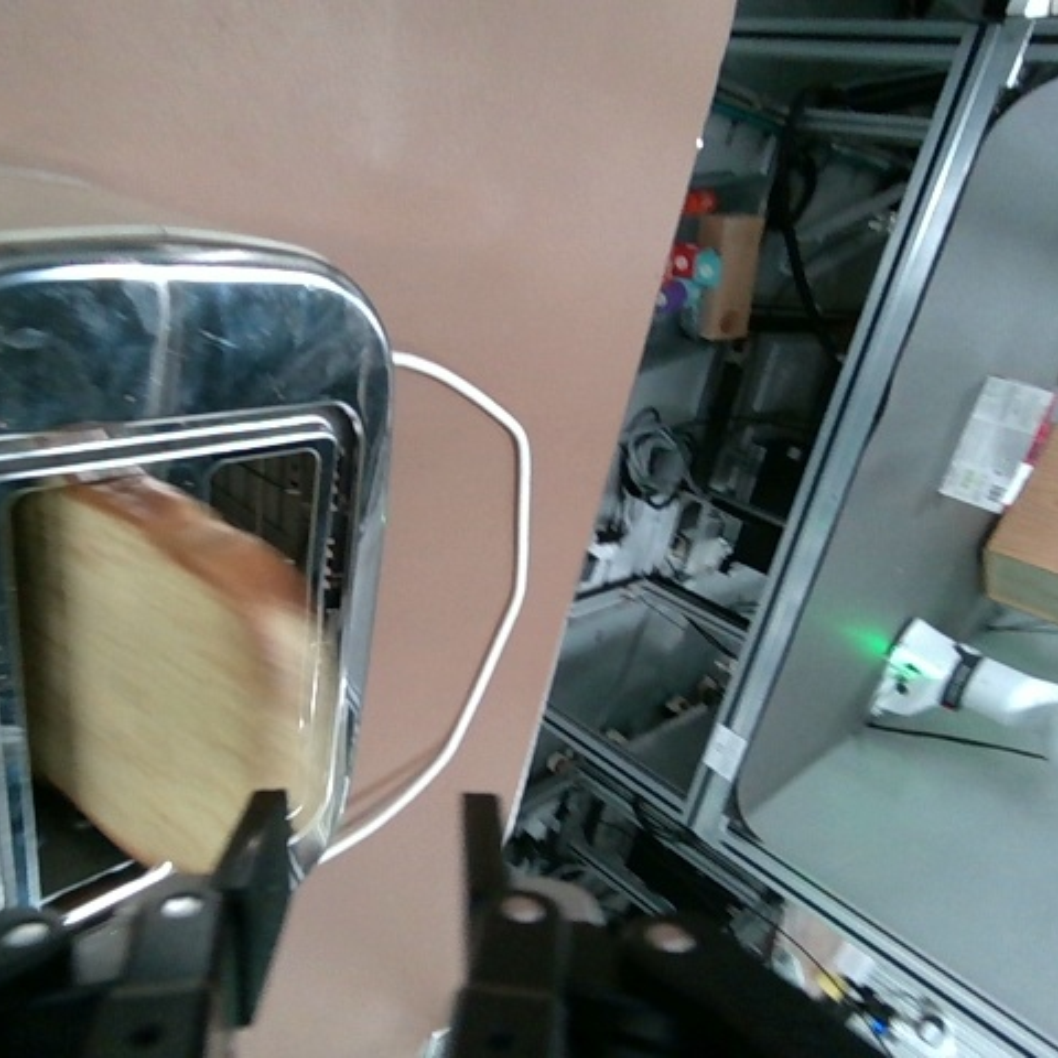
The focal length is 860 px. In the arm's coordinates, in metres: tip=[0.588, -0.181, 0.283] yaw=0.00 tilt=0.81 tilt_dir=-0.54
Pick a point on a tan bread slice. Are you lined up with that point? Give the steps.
Tan bread slice: pixel (159, 660)
Spot straight below the gripper: (316, 784)
Offset right in the picture ≈ -0.015 m
Offset up in the picture ≈ 0.023 m
Picture right, in the arm's axes = (cos(yaw), sin(yaw)) = (cos(0.00), sin(0.00)) = (1.000, 0.000)
Picture up, in the arm's axes = (-sin(yaw), cos(yaw)) = (0.000, 1.000)
Move = offset right * picture right + offset up * picture up = -0.015 * (1.000, 0.000) + 0.023 * (0.000, 1.000) = (-0.015, 0.023) m
Target = tip + move = (0.588, -0.181) + (-0.015, 0.023) = (0.573, -0.158) m
Length of the move = sqrt((-0.015)^2 + 0.023^2) = 0.027 m
Lined up (within 0.02 m)? 0.027 >= 0.02, so no
